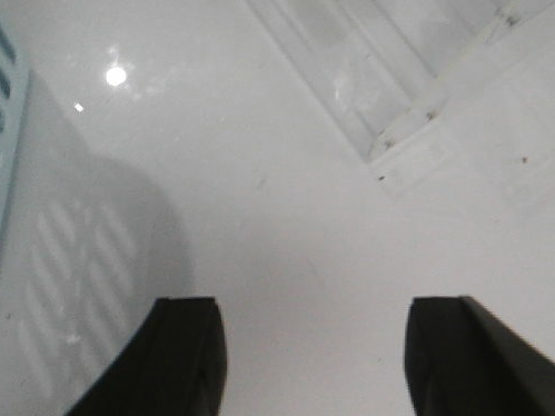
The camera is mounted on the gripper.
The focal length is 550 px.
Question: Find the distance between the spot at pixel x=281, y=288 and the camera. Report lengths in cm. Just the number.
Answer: 30.6

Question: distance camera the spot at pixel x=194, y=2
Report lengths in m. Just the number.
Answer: 0.357

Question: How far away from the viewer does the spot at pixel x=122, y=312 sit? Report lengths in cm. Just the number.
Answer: 30.4

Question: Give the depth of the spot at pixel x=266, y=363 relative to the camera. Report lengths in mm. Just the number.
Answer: 296

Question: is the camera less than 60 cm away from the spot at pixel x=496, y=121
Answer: yes

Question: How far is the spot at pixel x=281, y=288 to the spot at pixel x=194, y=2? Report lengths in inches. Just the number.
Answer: 7.6

